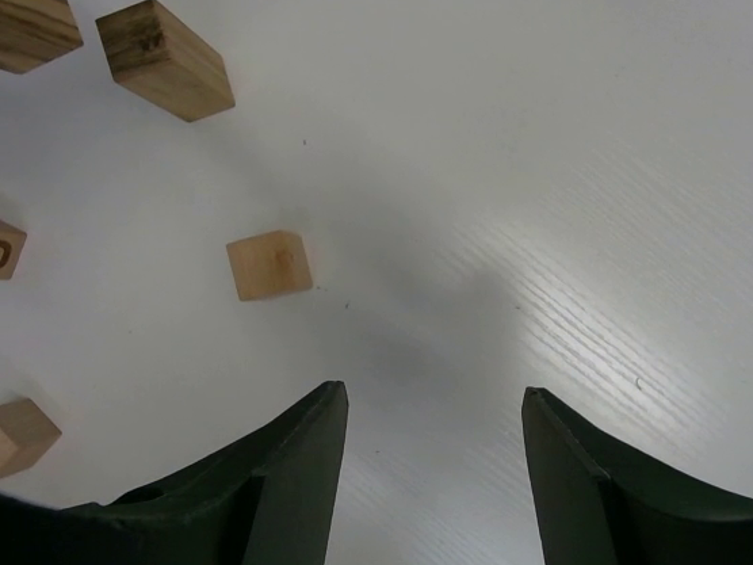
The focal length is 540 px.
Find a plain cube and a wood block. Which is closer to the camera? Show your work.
Plain cube: pixel (11, 237), depth ~ 29.4 cm
Wood block: pixel (161, 61), depth ~ 23.0 cm
Compare the depths: 23.0 < 29.4
Closer to the camera: wood block
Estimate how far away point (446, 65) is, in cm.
27.6
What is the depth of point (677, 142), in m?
0.269
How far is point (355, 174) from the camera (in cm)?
28.4
